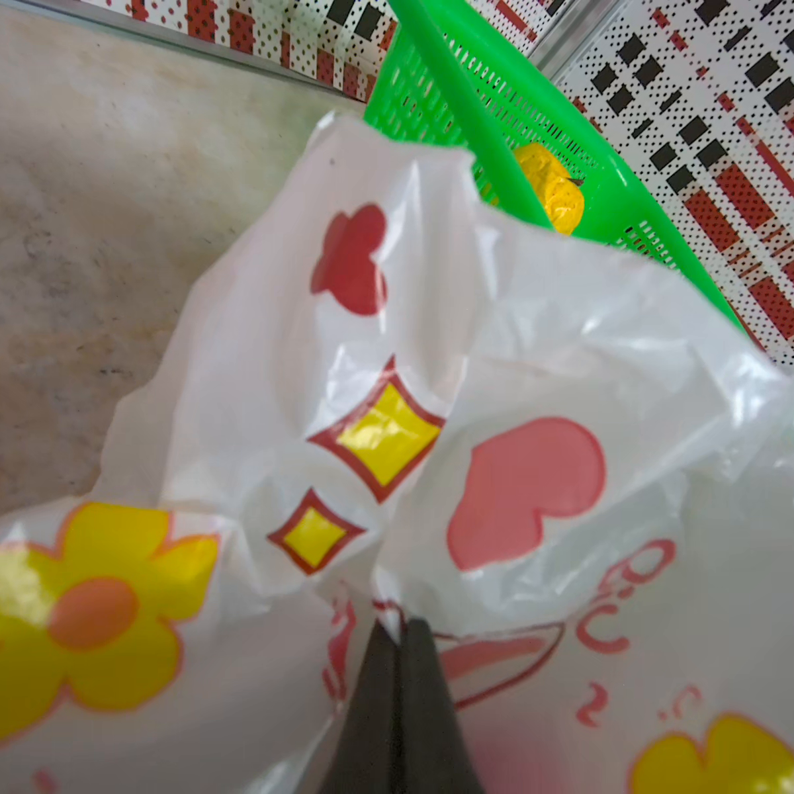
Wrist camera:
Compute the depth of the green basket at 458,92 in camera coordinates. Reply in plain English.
Looks like 17.2 centimeters.

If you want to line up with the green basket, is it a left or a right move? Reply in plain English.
Right, as far as I can tell.

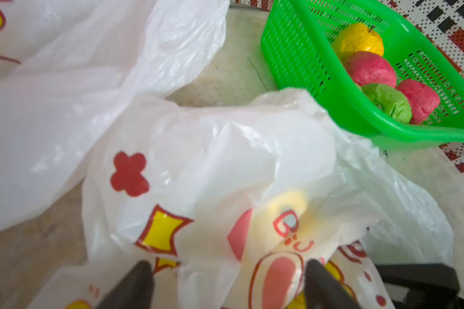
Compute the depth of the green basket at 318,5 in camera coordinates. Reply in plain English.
Looks like 35.7 centimeters.

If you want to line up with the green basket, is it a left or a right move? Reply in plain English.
Right, as far as I can tell.

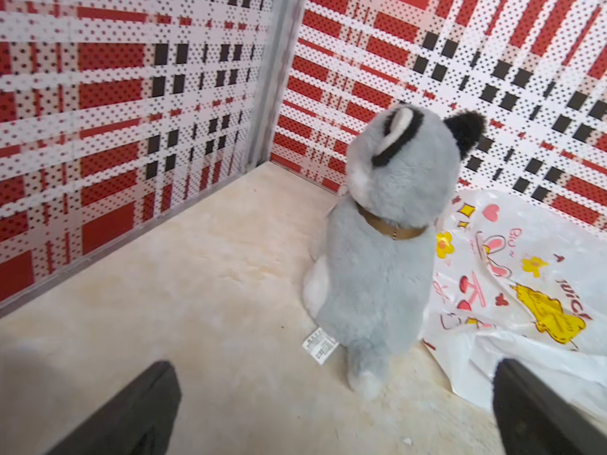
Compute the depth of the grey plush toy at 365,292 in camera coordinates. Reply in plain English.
Looks like 29.9 centimeters.

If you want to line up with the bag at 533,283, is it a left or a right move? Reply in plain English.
Right, as far as I can tell.

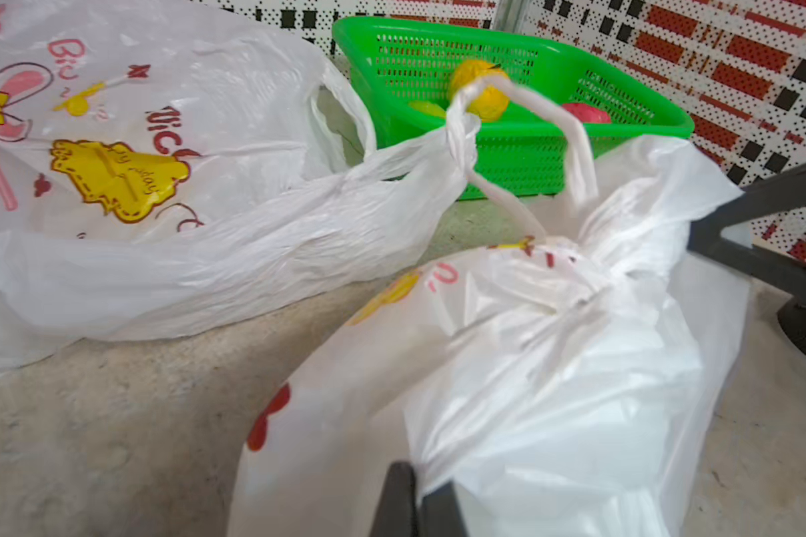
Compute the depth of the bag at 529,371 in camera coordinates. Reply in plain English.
Looks like 10.2 centimeters.

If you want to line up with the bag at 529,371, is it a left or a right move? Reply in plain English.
Right, as far as I can tell.

